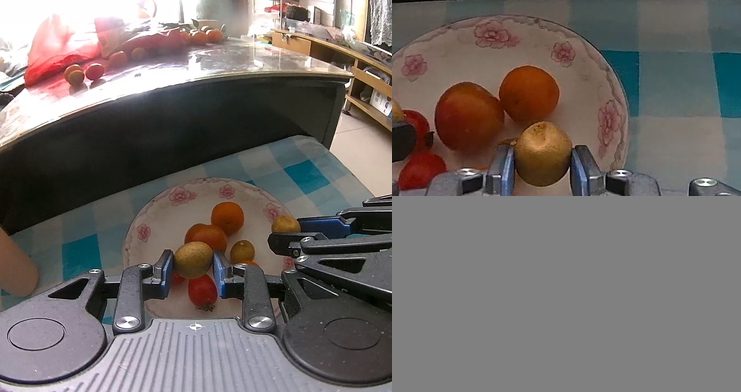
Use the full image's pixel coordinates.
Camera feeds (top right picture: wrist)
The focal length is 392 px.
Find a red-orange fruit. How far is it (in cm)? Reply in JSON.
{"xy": [469, 116], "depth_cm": 21.9}
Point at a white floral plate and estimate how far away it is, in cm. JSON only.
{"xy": [588, 67], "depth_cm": 24.6}
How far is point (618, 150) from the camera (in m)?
0.198
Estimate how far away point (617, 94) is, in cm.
22.1
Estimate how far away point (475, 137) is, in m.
0.221
